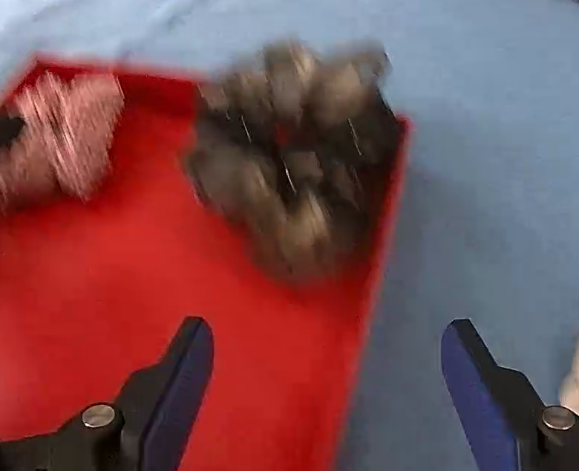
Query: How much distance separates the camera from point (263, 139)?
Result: 0.181 m
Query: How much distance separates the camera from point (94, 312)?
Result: 0.196 m
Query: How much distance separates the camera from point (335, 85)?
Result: 0.176 m
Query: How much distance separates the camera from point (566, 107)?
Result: 0.250 m
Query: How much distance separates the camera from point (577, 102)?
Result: 0.252 m
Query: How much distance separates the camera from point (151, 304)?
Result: 0.197 m
